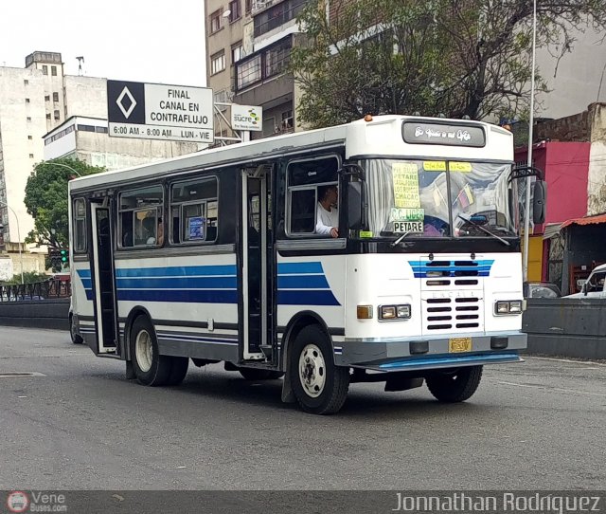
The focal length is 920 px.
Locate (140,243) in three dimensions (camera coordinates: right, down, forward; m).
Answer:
(-2.35, -0.20, 13.28)

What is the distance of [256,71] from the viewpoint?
46.5 metres

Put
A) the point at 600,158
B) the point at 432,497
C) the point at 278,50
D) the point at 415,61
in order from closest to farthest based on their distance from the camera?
the point at 432,497
the point at 415,61
the point at 600,158
the point at 278,50

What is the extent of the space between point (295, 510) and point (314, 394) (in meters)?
3.86

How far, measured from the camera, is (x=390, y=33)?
27453 millimetres

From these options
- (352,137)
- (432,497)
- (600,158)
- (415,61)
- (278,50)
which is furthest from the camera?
(278,50)

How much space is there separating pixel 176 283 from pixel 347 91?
16428 millimetres

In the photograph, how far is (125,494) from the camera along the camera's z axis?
671 cm

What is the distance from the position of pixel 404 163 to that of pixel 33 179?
2802 inches

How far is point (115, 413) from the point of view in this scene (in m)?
10.7

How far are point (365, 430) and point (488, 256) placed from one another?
2.38 metres

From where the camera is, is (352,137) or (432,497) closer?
(432,497)

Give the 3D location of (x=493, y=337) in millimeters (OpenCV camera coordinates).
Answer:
(2057, 862, 9891)

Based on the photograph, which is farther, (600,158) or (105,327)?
(600,158)

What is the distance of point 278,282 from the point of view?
1047cm

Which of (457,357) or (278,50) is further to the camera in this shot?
(278,50)

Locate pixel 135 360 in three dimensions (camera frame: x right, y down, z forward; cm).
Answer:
(-249, 154, 1365)

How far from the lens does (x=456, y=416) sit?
384 inches

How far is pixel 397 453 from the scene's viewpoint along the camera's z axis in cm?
784

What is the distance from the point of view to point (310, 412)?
10.1m

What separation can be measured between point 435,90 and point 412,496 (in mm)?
22703

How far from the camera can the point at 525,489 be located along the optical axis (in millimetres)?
6441

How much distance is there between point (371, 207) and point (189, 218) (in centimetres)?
363
